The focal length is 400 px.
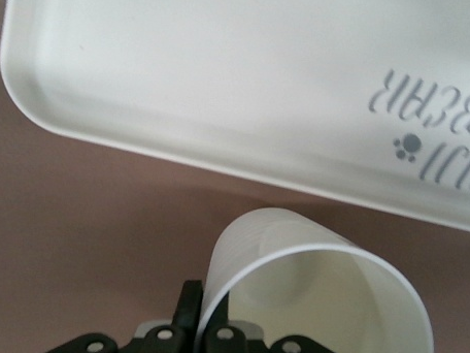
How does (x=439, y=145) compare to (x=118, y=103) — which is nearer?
(x=118, y=103)

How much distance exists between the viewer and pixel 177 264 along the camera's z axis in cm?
22.3

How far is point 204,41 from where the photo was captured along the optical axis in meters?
0.20

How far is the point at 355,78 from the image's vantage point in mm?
207

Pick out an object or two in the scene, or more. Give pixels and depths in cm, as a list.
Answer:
- tray (206,70): 19.9 cm

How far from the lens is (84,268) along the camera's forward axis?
21.8cm

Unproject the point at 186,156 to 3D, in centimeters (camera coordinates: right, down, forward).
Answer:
(-2.5, -1.0, 20.3)

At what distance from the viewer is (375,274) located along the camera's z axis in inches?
6.35

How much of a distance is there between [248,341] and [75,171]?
0.437ft

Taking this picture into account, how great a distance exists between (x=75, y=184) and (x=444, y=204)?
204 mm

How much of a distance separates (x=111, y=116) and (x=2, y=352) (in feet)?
0.49

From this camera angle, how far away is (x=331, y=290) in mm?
196

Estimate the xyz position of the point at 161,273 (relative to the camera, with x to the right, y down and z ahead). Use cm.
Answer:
(-4.1, 5.4, 22.3)

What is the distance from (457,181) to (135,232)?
18.1 centimetres

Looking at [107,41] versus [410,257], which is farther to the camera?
[410,257]

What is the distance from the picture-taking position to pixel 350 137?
0.702ft

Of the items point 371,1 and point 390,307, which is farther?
point 371,1

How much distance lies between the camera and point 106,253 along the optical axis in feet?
0.71
